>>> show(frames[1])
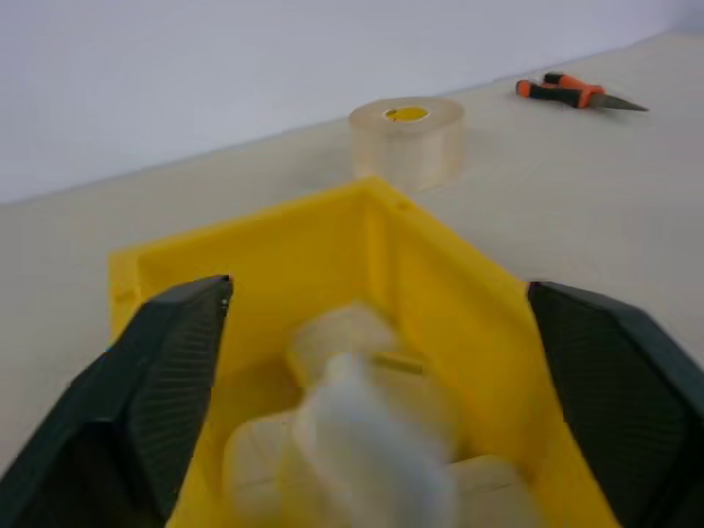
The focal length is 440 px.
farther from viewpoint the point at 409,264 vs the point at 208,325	the point at 409,264
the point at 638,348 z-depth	6.5 centimeters
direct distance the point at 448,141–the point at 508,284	27.8 centimeters
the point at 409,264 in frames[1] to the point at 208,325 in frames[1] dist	12.3 centimeters
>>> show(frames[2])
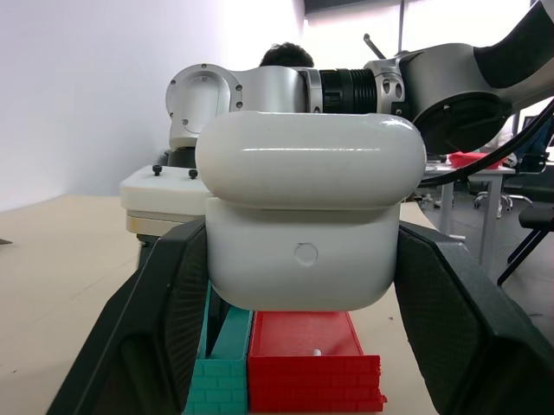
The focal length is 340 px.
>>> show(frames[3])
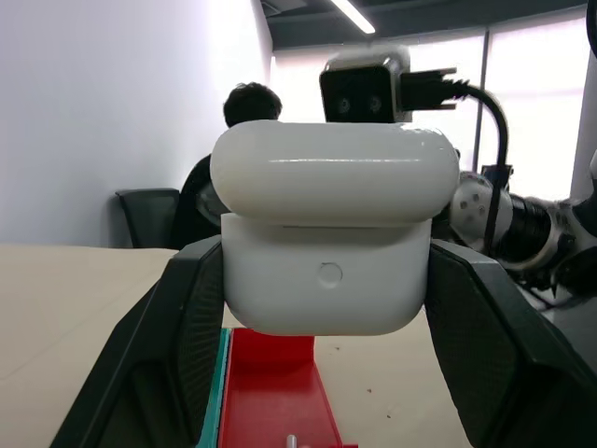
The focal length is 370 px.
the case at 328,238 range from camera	8.5 centimeters
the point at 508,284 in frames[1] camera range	13.8 centimeters
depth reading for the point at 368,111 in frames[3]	20.1 centimeters
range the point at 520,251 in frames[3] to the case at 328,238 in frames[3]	26.7 centimeters
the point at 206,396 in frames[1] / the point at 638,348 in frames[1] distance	7.6 centimeters
